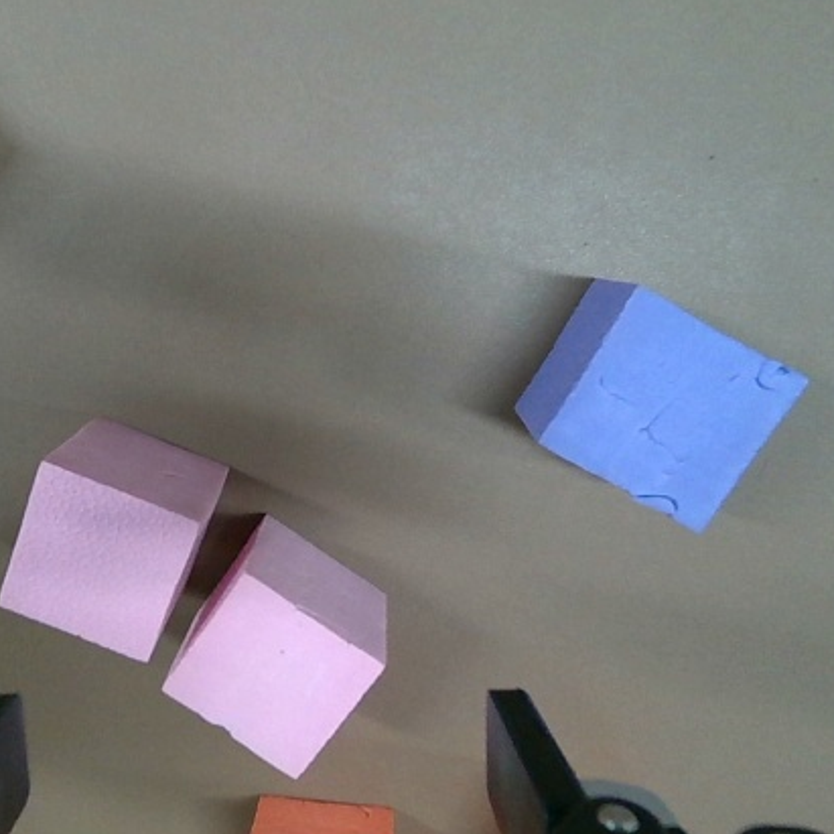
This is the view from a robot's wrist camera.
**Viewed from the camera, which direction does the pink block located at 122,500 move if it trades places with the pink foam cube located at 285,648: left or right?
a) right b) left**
a

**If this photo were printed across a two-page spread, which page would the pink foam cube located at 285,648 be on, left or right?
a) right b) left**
b

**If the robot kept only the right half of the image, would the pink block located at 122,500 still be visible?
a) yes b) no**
b

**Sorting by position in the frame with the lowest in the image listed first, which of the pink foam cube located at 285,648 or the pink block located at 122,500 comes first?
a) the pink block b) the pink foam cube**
b

